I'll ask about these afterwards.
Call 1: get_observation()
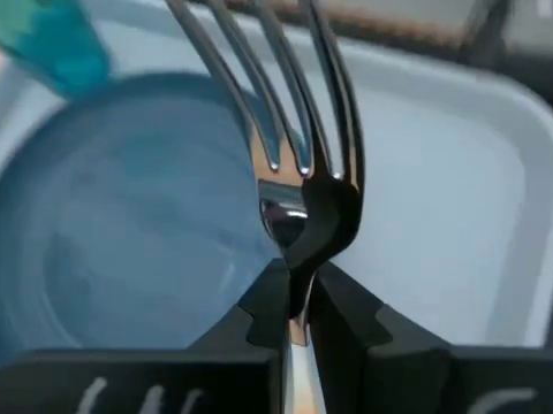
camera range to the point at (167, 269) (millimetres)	253
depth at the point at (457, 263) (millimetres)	240
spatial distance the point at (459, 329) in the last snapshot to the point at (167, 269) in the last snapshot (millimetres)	189
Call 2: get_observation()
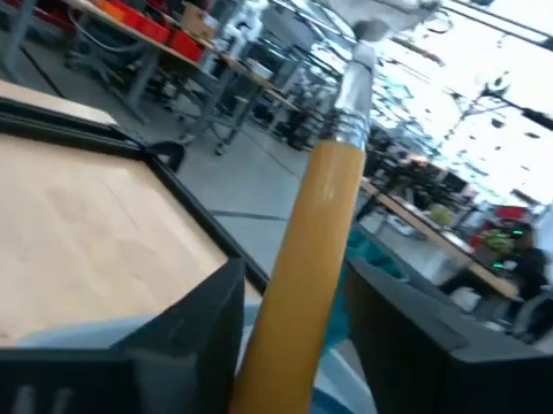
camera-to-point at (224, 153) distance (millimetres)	4102
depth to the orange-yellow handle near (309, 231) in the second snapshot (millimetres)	90
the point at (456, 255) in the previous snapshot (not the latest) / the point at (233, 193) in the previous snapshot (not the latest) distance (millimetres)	150
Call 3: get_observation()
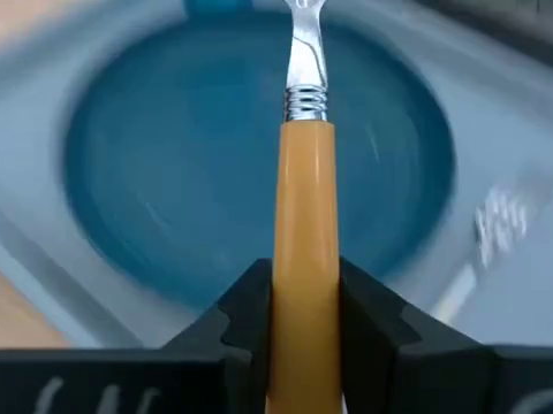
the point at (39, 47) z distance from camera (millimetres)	300
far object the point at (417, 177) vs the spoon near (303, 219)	point at (417, 177)
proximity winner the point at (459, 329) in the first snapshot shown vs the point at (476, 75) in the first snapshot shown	point at (459, 329) in the first snapshot shown
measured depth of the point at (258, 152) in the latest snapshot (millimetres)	279
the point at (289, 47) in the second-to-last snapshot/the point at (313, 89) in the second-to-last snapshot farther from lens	point at (313, 89) in the second-to-last snapshot
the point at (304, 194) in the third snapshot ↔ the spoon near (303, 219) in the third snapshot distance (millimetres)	7
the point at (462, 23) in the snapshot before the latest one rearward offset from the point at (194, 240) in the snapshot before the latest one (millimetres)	3597
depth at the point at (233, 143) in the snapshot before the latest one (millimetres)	4674
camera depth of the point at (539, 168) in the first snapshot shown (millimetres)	250
